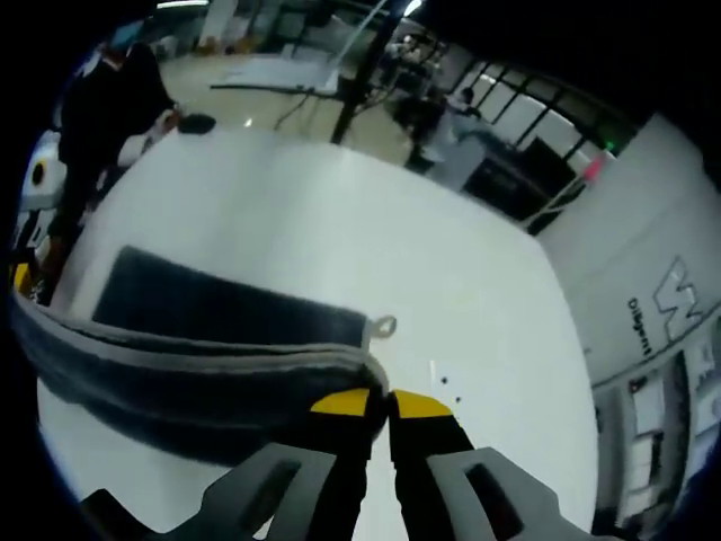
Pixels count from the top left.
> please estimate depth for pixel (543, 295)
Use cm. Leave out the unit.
53.0
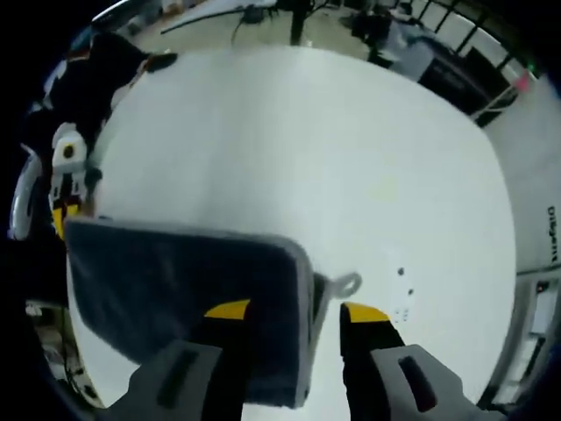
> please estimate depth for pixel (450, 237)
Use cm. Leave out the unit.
21.7
